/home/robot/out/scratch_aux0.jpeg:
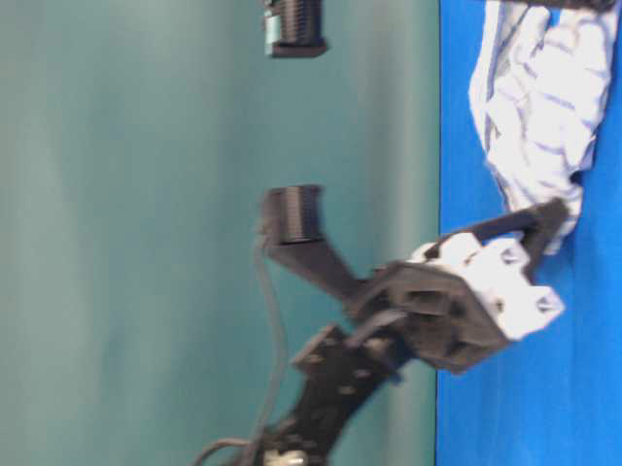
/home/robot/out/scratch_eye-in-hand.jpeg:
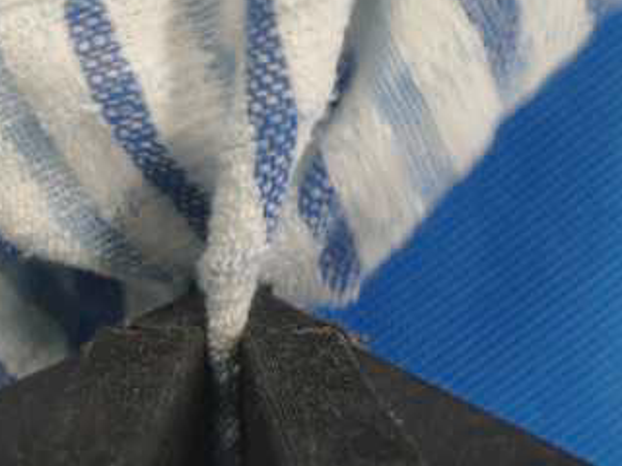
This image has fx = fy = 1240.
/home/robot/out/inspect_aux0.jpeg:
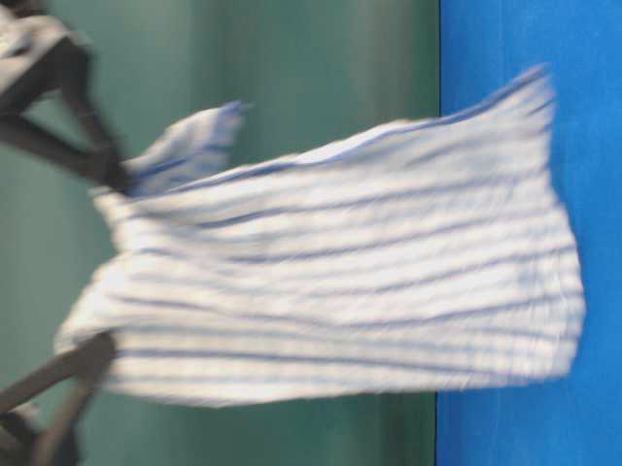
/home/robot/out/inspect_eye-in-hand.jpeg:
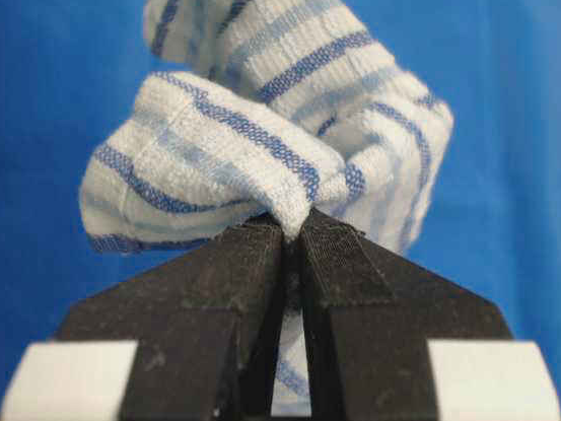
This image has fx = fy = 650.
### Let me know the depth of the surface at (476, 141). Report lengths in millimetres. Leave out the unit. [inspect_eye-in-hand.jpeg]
467

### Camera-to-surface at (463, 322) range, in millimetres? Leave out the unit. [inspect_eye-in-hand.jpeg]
89

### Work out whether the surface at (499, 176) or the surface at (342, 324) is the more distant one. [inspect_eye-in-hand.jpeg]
surface at (499, 176)

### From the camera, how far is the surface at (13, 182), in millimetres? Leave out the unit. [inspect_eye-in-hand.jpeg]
482

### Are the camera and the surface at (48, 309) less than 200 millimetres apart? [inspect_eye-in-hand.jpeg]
No

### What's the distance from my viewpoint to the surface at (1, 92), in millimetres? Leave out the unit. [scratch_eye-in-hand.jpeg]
137

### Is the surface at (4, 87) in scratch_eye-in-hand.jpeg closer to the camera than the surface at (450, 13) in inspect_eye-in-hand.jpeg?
Yes

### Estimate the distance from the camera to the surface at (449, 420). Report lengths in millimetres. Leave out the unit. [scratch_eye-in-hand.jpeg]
101

